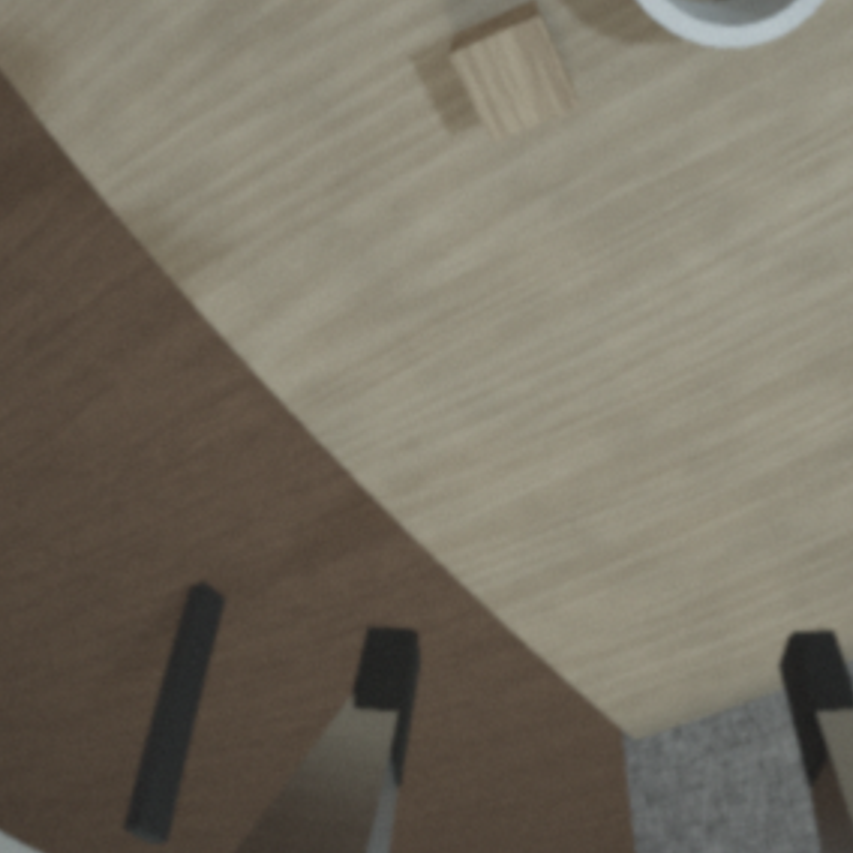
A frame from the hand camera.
left or right to line up w/ the block?
Answer:
left
Distance-wise, which is closer to the fingertips: the spot at (791, 232) or the spot at (485, 94)?
Answer:
the spot at (485, 94)
How far does the TCP still need to travel forward to reach the level of the block?
Answer:
approx. 0.26 meters
